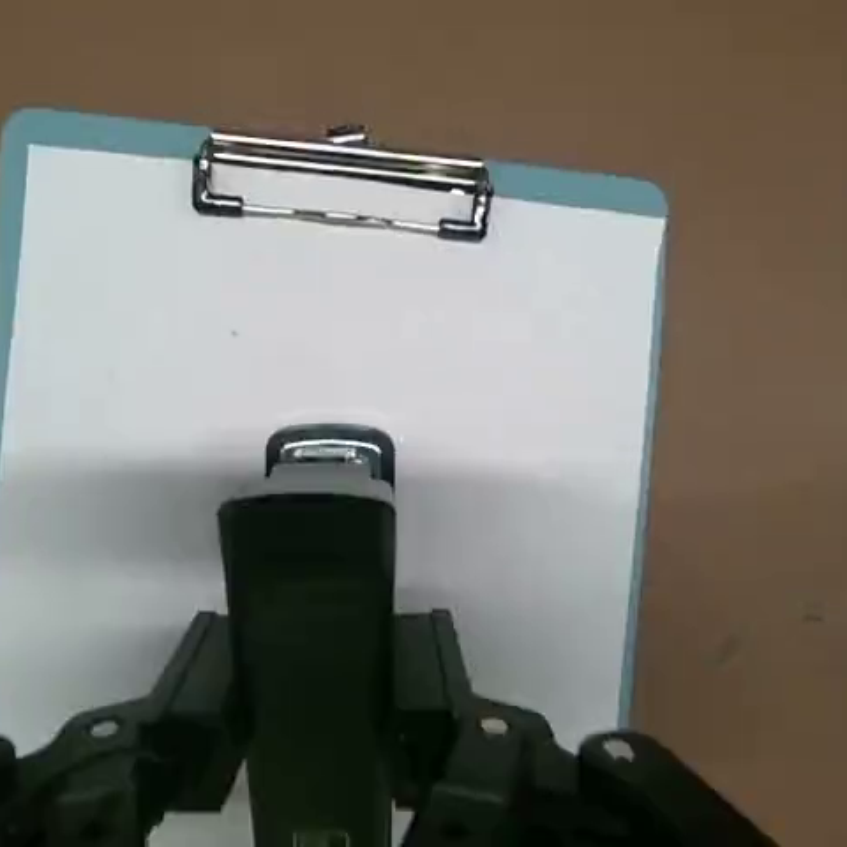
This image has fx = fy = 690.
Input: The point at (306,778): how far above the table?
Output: 10.1 cm
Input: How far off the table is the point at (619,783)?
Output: 14.1 cm
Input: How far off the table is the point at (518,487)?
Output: 0.0 cm
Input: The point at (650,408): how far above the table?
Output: 0.0 cm
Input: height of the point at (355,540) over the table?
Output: 11.3 cm
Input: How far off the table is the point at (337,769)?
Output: 10.2 cm
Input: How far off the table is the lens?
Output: 22.6 cm
